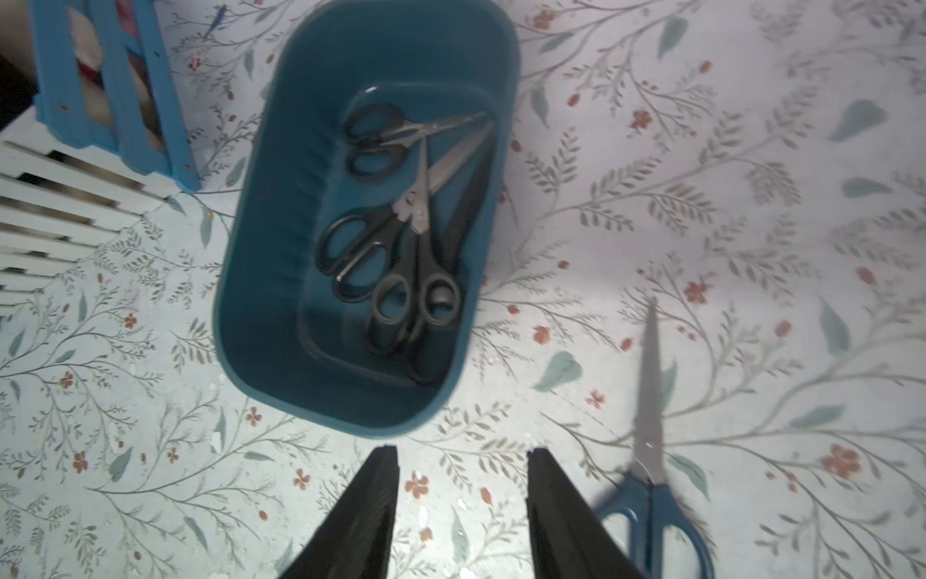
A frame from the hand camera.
1. pointing at the scissors at (644, 501): required horizontal and vertical move
Reply in plain English.
Shift it 4.2 inches right and 3.9 inches down.
2. Forward distance along the tool axis, fingertips to the scissors at (644, 501)? Reply in plain English.
The scissors at (644, 501) are 2.1 inches ahead.
